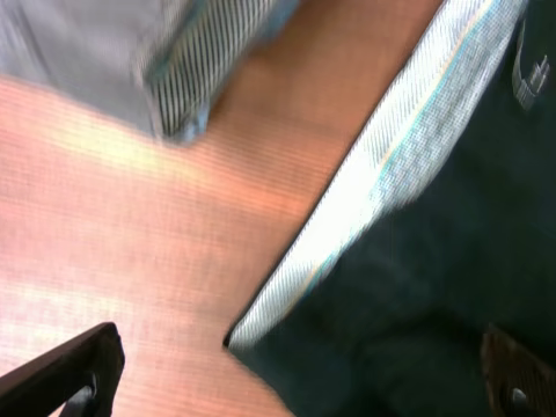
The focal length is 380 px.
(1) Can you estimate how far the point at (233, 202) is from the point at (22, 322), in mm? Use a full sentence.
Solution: The Euclidean distance from the point at (22, 322) to the point at (233, 202) measures 135 mm.
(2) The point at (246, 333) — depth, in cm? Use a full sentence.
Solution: The point at (246, 333) is at a depth of 21.7 cm.
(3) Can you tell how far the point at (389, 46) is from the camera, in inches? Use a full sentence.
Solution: In camera coordinates, the point at (389, 46) has a depth of 7.4 in.
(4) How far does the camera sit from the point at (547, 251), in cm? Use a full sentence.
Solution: Along the camera's viewing axis, the point at (547, 251) is 20.9 cm out.
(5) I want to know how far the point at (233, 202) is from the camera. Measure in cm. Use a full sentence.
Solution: From the lens, the point at (233, 202) is about 20.4 cm away.
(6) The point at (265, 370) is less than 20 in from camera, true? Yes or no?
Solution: Yes.
